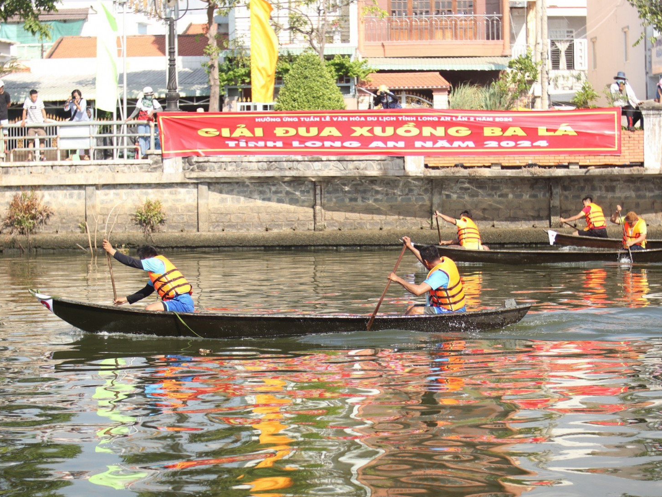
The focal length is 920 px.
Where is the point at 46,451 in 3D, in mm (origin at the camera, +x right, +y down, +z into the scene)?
(-2268, 1613, 7478)

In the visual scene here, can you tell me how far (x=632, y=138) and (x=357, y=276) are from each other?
8967 millimetres

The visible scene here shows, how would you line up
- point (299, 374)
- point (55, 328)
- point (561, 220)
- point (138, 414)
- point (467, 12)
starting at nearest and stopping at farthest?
1. point (138, 414)
2. point (299, 374)
3. point (55, 328)
4. point (561, 220)
5. point (467, 12)

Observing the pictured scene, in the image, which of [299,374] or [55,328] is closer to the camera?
[299,374]

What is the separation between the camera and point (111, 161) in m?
23.5

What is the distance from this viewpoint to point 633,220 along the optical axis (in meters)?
18.9

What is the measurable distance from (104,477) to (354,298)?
29.1 feet

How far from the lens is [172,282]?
1247 cm

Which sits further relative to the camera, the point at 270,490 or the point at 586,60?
the point at 586,60

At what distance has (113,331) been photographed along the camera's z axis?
12.5 metres

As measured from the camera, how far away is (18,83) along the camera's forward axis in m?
31.8

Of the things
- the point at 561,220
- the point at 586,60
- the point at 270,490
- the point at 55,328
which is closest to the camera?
the point at 270,490

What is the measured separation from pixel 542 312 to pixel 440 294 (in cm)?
200

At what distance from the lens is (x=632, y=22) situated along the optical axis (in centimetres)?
3663

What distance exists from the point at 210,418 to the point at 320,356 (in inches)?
118

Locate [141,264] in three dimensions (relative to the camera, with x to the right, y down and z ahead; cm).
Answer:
(-253, 21, 1245)

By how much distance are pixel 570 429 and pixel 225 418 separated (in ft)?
9.81

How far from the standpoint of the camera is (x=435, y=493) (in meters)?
6.24

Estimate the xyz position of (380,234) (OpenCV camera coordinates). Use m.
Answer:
(1.25, -0.37, 23.37)

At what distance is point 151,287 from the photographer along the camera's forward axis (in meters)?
12.7

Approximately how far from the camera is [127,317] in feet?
39.9

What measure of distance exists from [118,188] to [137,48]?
42.5ft
